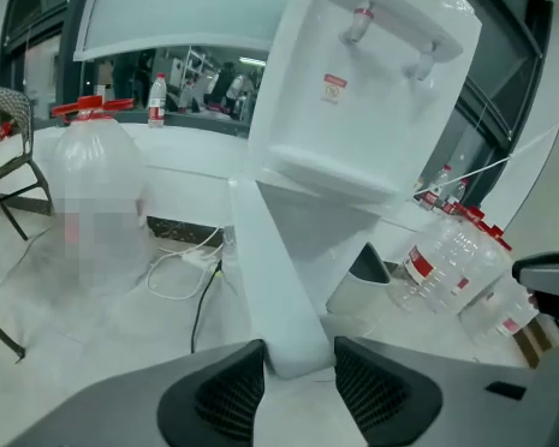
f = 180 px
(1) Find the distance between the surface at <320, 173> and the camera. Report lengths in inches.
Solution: roughly 10.5 in
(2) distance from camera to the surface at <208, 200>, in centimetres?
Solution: roughly 60.5 cm
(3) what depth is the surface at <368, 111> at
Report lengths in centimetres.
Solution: roughly 26.0 cm
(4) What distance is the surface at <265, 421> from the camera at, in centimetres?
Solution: roughly 26.7 cm
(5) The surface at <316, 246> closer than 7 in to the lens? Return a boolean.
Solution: false
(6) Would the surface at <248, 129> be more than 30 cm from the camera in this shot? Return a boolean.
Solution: true
